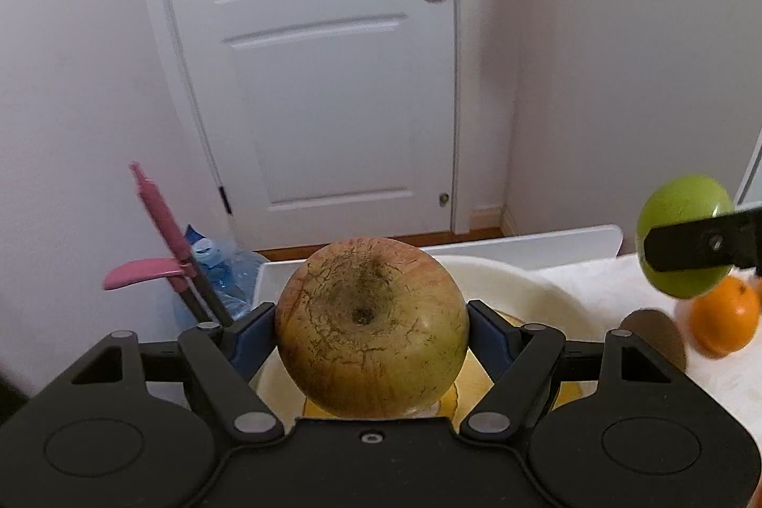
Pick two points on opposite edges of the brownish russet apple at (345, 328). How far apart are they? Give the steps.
Real size ≈ 6.5 cm
Edge pixels: (275, 328), (469, 328)
Apparent size = 469 - 275 = 194 px
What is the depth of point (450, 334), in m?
0.121
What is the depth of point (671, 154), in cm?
49.8
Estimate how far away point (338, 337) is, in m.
0.118
